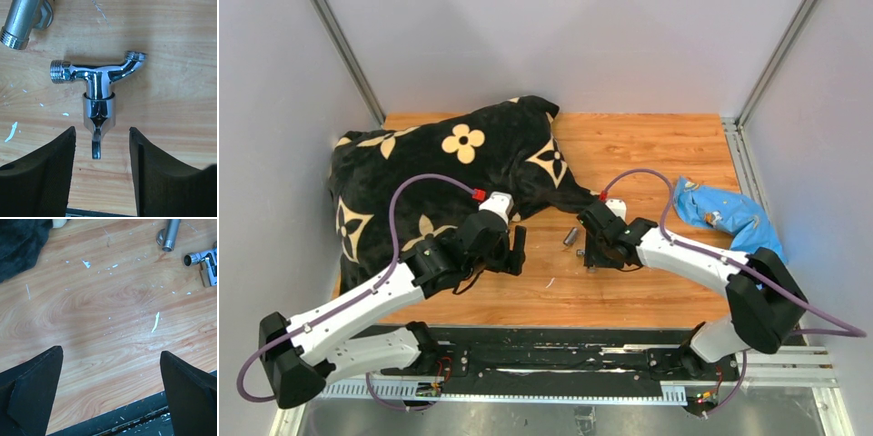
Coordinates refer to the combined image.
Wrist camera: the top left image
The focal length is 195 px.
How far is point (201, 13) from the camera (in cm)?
14.6
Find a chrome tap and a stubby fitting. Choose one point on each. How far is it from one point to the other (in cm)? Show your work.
Chrome tap: at (99, 85), depth ≈ 15.6 cm
Stubby fitting: at (22, 22), depth ≈ 13.8 cm
Gap in the image plane ≈ 6.9 cm
Depth gap = 15.6 − 13.8 = 1.8 cm
Distance = √(gap in the image plane² + depth gap²) = √(6.9² + 1.8²) = 7.1 cm
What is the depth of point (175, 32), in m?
0.154
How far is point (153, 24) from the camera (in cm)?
15.4
